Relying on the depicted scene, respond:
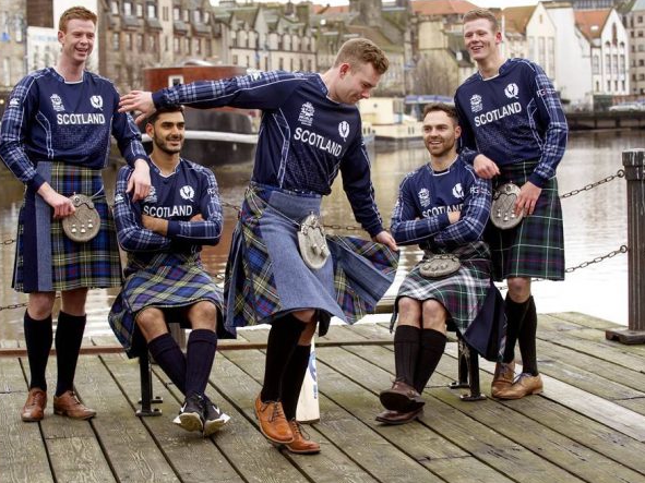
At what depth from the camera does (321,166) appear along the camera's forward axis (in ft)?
18.8

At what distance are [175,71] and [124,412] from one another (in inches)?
1554

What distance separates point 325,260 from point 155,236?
0.77 metres

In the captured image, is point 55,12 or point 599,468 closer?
point 599,468

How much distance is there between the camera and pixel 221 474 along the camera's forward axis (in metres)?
5.16

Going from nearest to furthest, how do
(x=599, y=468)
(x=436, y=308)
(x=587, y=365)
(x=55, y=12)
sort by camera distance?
(x=599, y=468), (x=436, y=308), (x=587, y=365), (x=55, y=12)

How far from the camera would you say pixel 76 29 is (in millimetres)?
6016

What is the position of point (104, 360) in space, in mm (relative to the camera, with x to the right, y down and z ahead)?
(-1211, 660, 7810)

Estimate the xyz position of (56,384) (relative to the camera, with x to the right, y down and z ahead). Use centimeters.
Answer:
(-132, 71, 698)

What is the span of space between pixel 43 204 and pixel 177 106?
0.76m

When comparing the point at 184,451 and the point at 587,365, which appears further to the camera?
the point at 587,365

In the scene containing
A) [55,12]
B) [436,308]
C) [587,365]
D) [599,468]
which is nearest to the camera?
[599,468]

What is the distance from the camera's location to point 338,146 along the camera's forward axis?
5.76 m

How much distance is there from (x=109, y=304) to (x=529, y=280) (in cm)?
924

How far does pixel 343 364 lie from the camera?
7.57 m

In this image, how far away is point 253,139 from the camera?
163 feet

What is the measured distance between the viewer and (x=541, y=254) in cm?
663

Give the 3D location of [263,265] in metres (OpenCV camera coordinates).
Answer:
(-0.24, 0.10, 5.65)

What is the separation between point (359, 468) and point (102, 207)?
1.81m

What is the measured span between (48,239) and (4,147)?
44cm

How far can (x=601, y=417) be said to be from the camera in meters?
6.08

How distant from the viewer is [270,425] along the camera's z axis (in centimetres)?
553

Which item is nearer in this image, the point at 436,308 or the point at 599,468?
the point at 599,468
